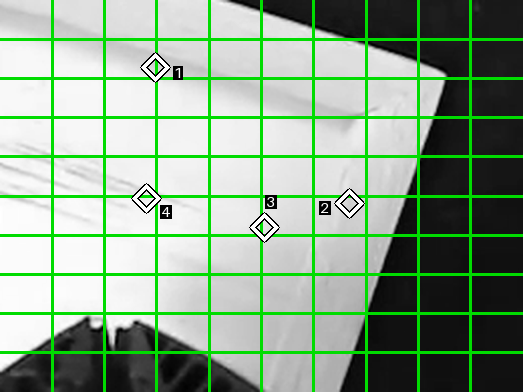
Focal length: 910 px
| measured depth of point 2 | 138 mm |
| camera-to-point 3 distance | 141 mm |
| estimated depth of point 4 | 139 mm |
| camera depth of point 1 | 137 mm |
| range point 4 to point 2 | 31 mm |
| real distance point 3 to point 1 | 30 mm |
